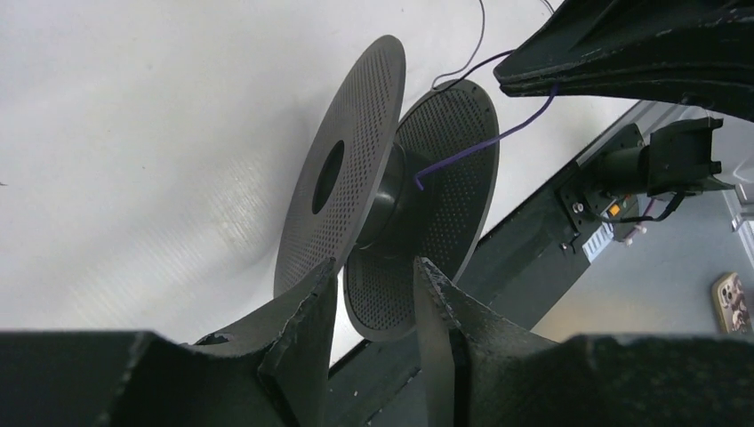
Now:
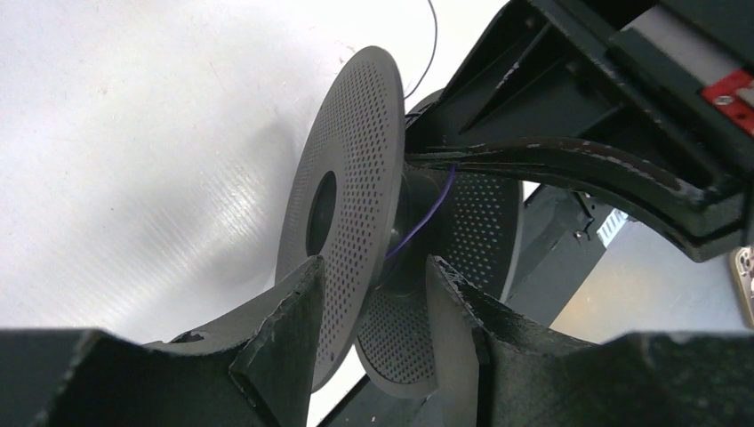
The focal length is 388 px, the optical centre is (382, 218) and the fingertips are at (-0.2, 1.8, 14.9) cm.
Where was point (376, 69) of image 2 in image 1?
[387, 59]
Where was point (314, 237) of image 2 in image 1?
[317, 200]
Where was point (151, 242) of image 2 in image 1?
[169, 220]
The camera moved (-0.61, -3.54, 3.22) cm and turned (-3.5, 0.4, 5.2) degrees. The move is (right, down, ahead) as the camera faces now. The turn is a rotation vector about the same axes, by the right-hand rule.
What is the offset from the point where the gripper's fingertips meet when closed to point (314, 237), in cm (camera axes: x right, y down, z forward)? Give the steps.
In image 1: (317, 200)
Lens distortion: small
Without the rotation = (317, 200) rotated by (3.5, -0.4, -5.2) degrees = (311, 182)
Shift in y = 182 - 237 = -55 px
Pixels from centre = 182 - 218 = -36 px
Depth = (focal length × move down - pixels from centre × move ahead) / shift = (388 × (-3.54) - (-36) × 3.22) / (-55) = (-1373.52 - (-115.92)) / (-55) = -1257.6 / (-55) = 22.9 cm
Right of the camera = (x - centre x) × depth / focal length = (314 - 382) × 22.9 / 388 = -4.0 cm
Down from the camera = (y - centre y) × depth / focal length = (237 - 218) × 22.9 / 388 = 1.1 cm
Offset = (right, down, depth) - fingertips = (-4.0, 1.1, 22.9) - (-0.2, 1.8, 14.9) = (-3.8, -0.7, 8.0) cm
Would closing now pinch that exact spot? no
